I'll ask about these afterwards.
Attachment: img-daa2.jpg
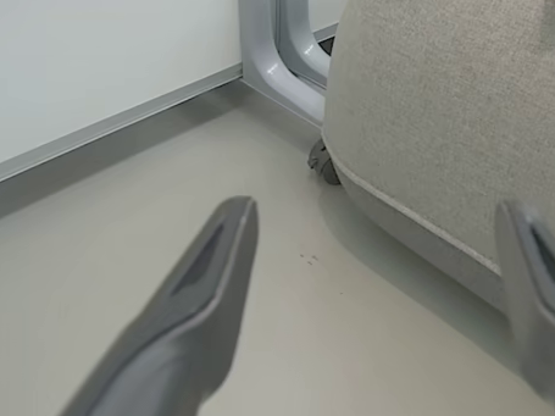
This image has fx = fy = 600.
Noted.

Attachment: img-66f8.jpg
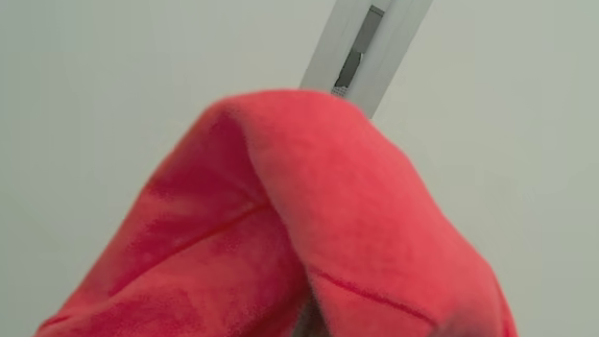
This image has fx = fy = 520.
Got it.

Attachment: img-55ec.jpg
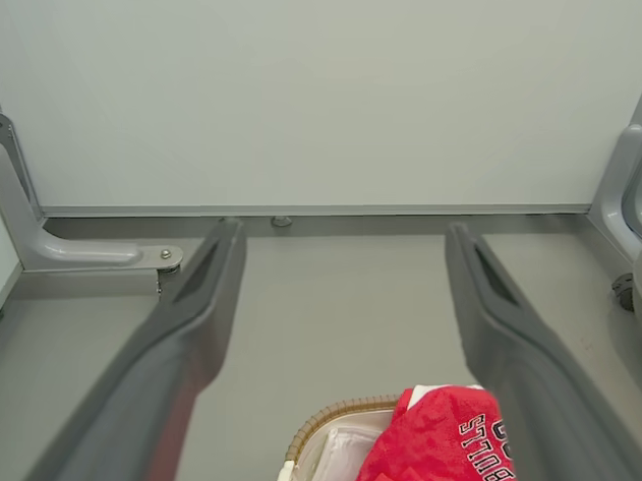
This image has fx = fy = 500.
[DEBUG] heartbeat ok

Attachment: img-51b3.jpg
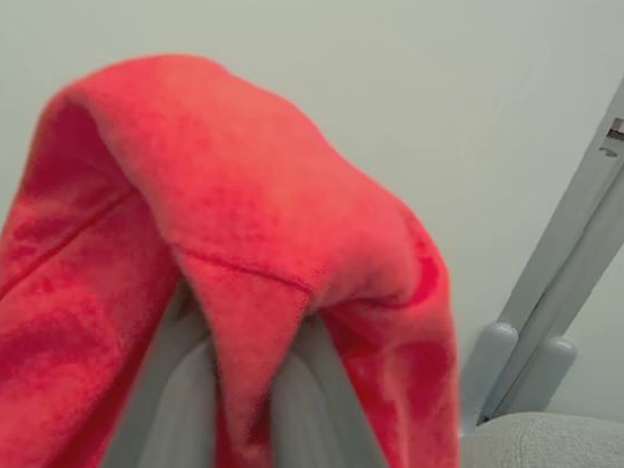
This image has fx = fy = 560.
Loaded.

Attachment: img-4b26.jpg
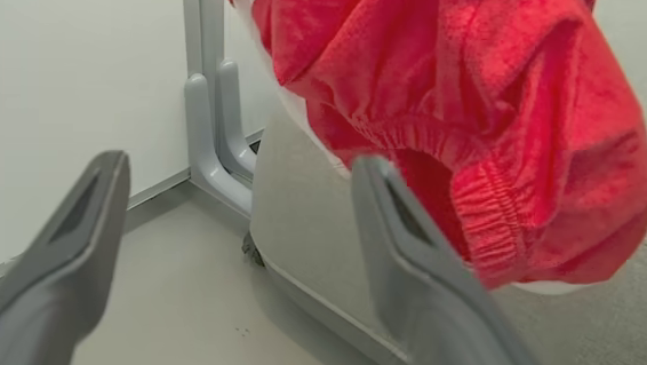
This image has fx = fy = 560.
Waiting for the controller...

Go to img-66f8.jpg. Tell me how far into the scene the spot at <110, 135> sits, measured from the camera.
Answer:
55.2 centimeters
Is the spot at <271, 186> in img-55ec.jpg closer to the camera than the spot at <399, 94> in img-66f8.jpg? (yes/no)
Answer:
No
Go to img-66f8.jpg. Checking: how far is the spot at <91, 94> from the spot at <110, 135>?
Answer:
4.4 centimeters
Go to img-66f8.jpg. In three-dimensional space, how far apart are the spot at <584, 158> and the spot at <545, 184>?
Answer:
5.5 centimeters
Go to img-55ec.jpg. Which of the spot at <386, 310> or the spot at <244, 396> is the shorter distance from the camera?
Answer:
The spot at <244, 396>
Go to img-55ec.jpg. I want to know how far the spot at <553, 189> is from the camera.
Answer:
85.0 centimeters
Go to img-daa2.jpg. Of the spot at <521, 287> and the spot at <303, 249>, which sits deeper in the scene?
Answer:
The spot at <303, 249>
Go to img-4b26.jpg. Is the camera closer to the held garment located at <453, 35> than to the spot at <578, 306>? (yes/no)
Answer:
Yes
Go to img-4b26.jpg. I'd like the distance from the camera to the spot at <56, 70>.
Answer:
61.5 centimeters
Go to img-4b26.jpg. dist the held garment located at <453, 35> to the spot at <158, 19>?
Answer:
60.7 centimeters
